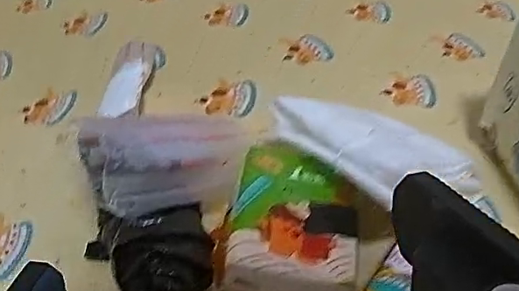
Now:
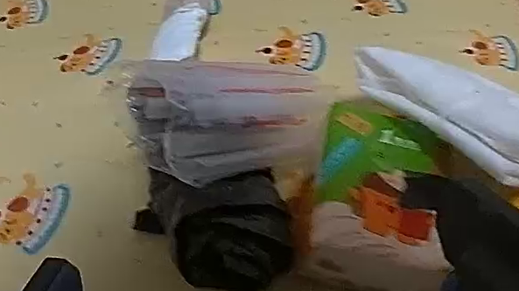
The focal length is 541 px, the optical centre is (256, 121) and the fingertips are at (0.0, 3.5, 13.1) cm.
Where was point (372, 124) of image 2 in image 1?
[283, 163]
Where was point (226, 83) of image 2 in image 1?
[155, 134]
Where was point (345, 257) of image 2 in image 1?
[254, 275]
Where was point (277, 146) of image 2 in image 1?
[202, 184]
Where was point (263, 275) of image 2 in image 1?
out of view
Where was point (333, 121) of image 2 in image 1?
[248, 163]
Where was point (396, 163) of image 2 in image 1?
[302, 195]
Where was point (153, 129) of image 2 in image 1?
[95, 174]
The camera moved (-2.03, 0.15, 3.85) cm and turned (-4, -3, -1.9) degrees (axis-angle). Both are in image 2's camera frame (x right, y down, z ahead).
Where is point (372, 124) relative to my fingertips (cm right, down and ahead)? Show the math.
In image 1: (283, 163)
Lens distortion: small
Without the rotation = (283, 163) rotated by (4, 3, 1.9) degrees = (311, 127)
Disparity in x = 311 - 372 = -61 px
Pixels from centre = 311 - 256 = 55 px
Depth = (focal length * move right - pixels from centre * move ahead) / disparity = (541 * (-2.03) - 55 * 3.85) / (-61) = (-1098.23 - 211.75) / (-61) = -1309.98 / (-61) = 21.5 cm
Right of the camera = (x - centre x) * depth / focal length = (372 - 256) * 21.5 / 541 = 4.6 cm
Down from the camera = (y - centre y) * depth / focal length = (124 - 121) * 21.5 / 541 = 0.1 cm
Offset = (right, down, depth) - fingertips = (4.6, 0.1, 21.5) - (0.0, 3.5, 13.1) = (4.6, -3.4, 8.4) cm
Between the fingers? no
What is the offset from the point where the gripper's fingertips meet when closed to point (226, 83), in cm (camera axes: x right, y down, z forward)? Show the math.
In image 1: (155, 134)
Lens distortion: small
Without the rotation = (155, 134) rotated by (4, 3, 1.9) degrees = (184, 93)
Disparity in x = 184 - 226 = -42 px
Pixels from centre = 184 - 256 = -72 px
Depth = (focal length * move right - pixels from centre * move ahead) / disparity = (541 * (-2.03) - (-72) * 3.85) / (-42) = (-1098.23 - (-277.2)) / (-42) = -821.03 / (-42) = 19.5 cm
Right of the camera = (x - centre x) * depth / focal length = (226 - 256) * 19.5 / 541 = -1.1 cm
Down from the camera = (y - centre y) * depth / focal length = (83 - 121) * 19.5 / 541 = -1.4 cm
Offset = (right, down, depth) - fingertips = (-1.1, -1.4, 19.5) - (0.0, 3.5, 13.1) = (-1.1, -4.9, 6.4) cm
Between the fingers? no
